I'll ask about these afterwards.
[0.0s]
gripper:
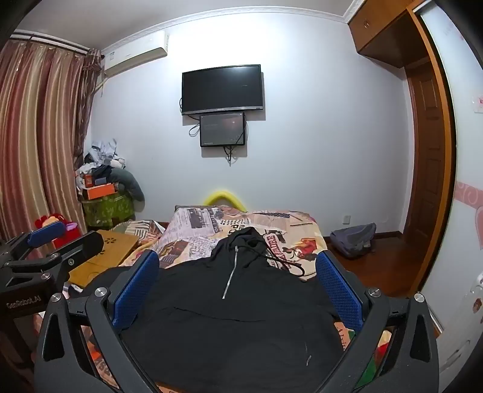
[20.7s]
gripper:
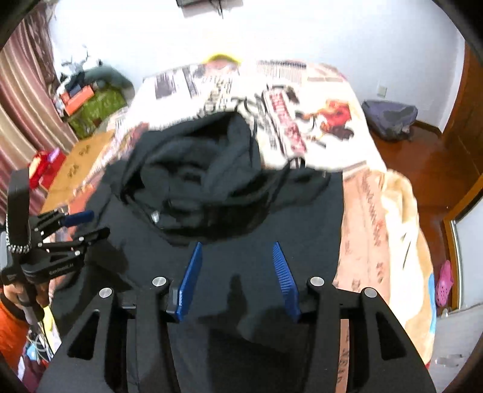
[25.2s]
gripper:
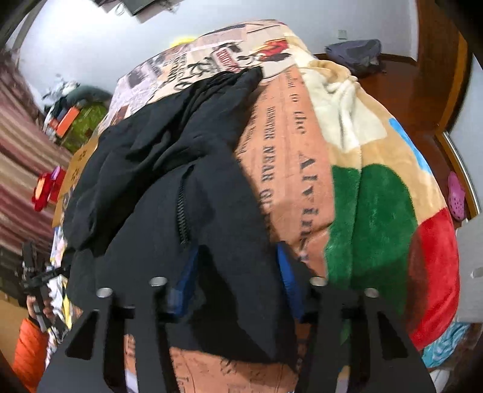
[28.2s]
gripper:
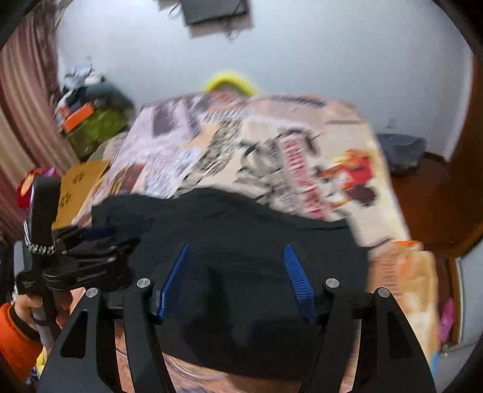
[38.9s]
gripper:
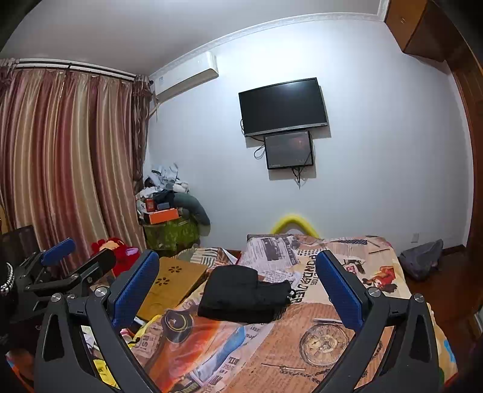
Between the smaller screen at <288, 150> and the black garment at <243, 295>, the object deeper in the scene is the smaller screen.
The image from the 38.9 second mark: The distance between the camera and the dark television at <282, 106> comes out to 1.36 m.
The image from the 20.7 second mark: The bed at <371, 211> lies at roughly 0.19 m from the camera.
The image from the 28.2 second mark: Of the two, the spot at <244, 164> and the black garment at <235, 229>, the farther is the spot at <244, 164>.
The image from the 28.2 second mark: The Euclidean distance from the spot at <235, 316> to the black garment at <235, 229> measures 0.12 m.
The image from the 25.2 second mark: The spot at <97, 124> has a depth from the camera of 1.28 m.
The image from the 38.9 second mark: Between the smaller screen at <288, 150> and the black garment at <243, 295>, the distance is 1.21 m.
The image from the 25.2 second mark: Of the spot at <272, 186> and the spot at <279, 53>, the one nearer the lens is the spot at <272, 186>.
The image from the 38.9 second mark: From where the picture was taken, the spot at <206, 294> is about 0.55 m away.
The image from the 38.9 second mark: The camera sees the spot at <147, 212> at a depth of 1.69 m.
